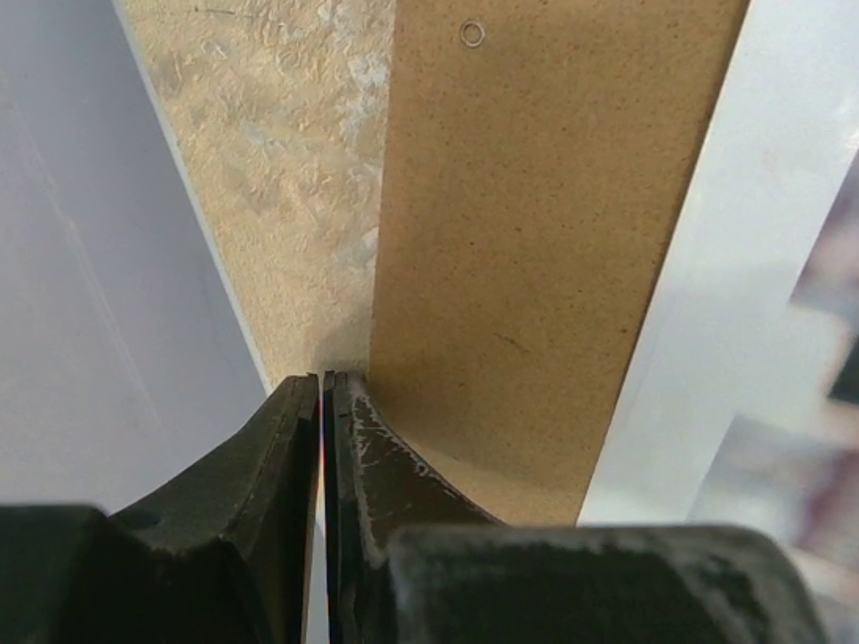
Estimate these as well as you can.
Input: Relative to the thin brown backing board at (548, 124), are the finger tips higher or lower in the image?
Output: lower
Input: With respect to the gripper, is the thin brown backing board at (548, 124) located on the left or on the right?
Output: right
